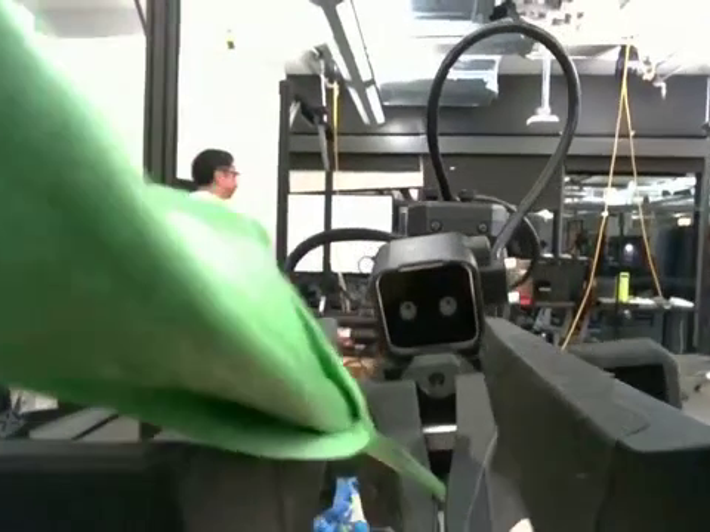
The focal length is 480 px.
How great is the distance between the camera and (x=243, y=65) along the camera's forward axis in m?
3.89

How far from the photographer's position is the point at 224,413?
0.06 meters

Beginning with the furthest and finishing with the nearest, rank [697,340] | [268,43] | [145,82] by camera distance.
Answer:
1. [697,340]
2. [268,43]
3. [145,82]

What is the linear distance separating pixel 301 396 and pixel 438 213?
208mm

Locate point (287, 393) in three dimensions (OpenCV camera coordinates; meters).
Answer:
(-0.009, 0.018, 0.069)

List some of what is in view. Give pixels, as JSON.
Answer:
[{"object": "broad green leaf", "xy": [129, 297]}]

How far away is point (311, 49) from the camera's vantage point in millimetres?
4000

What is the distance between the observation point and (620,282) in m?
4.05

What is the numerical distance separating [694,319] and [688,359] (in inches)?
16.31

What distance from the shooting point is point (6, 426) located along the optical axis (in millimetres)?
717

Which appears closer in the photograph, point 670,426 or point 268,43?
point 670,426

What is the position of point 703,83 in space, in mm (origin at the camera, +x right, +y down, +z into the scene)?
(3323, -1741, 4379)

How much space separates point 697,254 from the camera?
451.8cm

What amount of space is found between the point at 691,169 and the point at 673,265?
0.95 m

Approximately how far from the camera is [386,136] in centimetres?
496.3

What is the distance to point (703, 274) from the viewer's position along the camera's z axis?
178.41 inches

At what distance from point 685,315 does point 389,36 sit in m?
3.59

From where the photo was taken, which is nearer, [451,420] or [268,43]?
[451,420]
